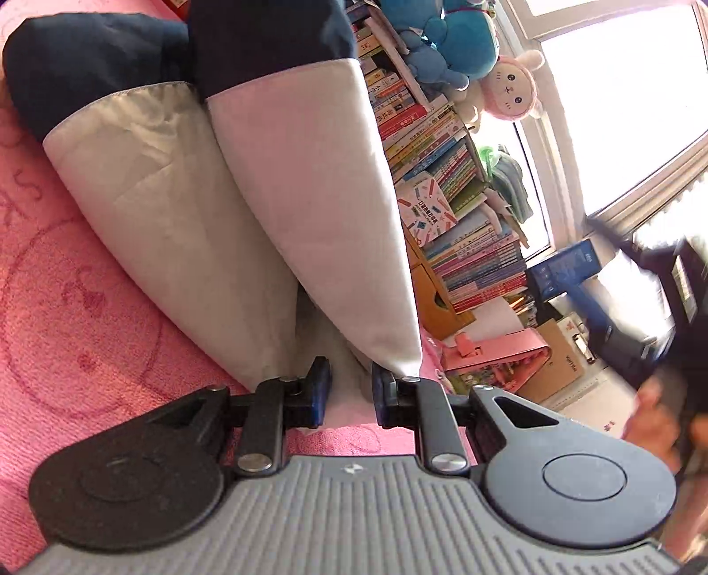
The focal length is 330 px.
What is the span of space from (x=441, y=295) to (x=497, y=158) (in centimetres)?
33.2

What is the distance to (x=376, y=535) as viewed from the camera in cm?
4.1

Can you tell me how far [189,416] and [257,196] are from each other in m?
0.070

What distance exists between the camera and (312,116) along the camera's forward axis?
0.285 ft

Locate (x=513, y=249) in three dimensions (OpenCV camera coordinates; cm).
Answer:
(37.5, -8.9, 70.9)

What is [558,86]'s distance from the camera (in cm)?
60.3

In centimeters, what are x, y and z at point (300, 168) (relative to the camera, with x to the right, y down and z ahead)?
(-1.6, -3.6, 9.4)

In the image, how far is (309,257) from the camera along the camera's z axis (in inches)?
4.15

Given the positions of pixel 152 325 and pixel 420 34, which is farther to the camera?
pixel 420 34

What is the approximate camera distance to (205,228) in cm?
10.4

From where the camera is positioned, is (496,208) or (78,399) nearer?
(78,399)

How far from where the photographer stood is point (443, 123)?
1.797 feet

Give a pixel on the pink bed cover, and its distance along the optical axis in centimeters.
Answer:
(89, 310), 7.7 centimeters

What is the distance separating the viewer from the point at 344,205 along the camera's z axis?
9.8cm

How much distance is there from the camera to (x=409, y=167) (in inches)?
23.37

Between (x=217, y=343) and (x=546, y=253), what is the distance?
1084mm

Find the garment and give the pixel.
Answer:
[248,199]

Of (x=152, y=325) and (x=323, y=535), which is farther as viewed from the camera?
(x=152, y=325)

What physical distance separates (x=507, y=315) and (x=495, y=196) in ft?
0.942
